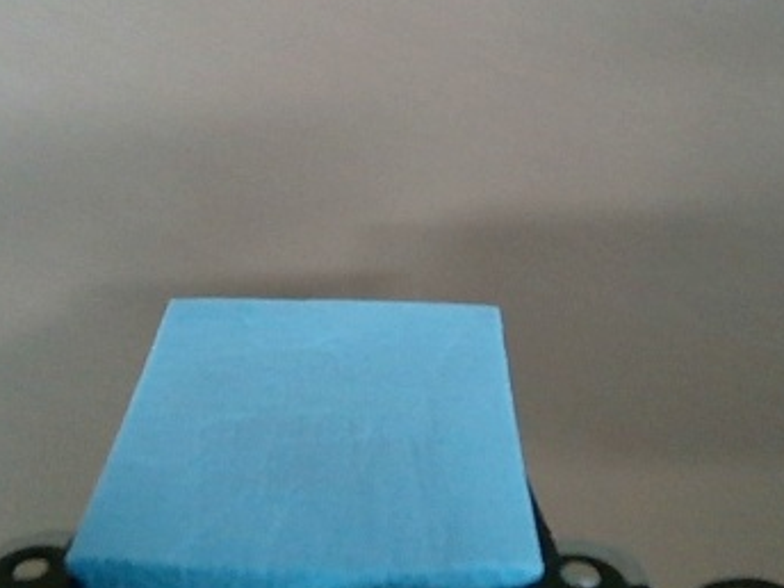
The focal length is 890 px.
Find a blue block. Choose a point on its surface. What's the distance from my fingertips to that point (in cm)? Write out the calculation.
Where the fingertips would meet: at (327, 526), depth ≈ 16.4 cm
Blue block: at (308, 541), depth ≈ 11.4 cm
Forward = object depth - fingertip depth = 11.4 - 16.4 = -5.0 cm
Right of the fingertips ≈ 0.1 cm
Down from the fingertips ≈ -1.7 cm
Total distance = sqrt(forward^2 + right^2 + down^2) = sqrt((-5.0)^2 + 0.1^2 + (-1.7)^2) = 5.3 cm
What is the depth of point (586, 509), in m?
0.231
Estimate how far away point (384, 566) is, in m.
0.111
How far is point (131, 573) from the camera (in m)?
0.110
